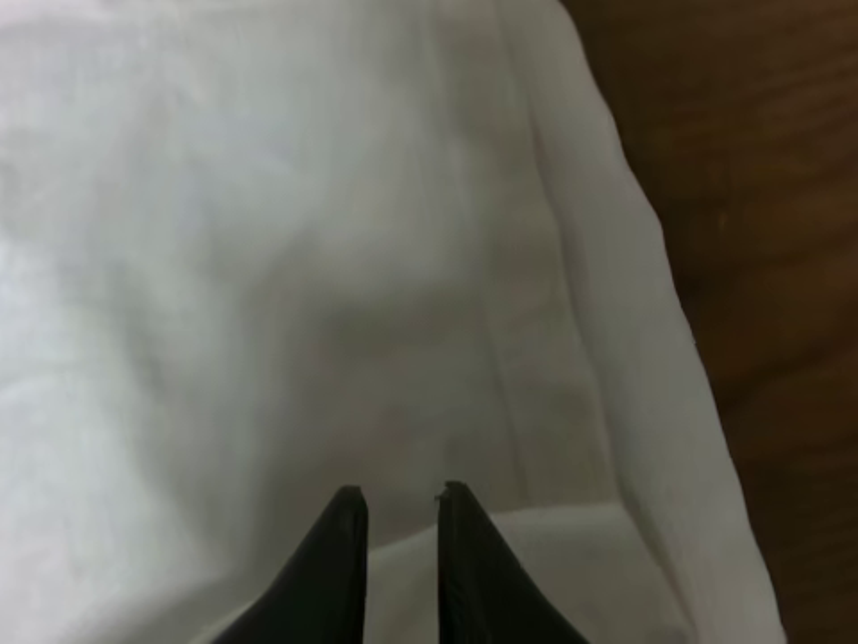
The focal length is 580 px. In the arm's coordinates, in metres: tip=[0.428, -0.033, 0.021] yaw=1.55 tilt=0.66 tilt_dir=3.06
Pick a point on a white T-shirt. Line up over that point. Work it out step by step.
White T-shirt: pixel (193, 269)
Where the gripper would land: (394, 513)
Offset right in the picture ≈ -0.048 m
Offset up in the picture ≈ 0.055 m
Picture right, in the arm's axes = (cos(yaw), sin(yaw)) = (cos(1.55), sin(1.55)) = (0.021, 1.000)
Picture up, in the arm's axes = (-sin(yaw), cos(yaw)) = (-1.000, 0.021)
Move = offset right · picture right + offset up · picture up = -0.048 · (0.021, 1.000) + 0.055 · (-1.000, 0.021) = (-0.056, -0.047) m
Goal = tip + move = (0.428, -0.033) + (-0.056, -0.047) = (0.372, -0.080) m
Length of the move = √((-0.056)² + (-0.047)²) = 0.073 m
Lined up before the move (within 0.02 m)? 0.073 ≥ 0.02, so no
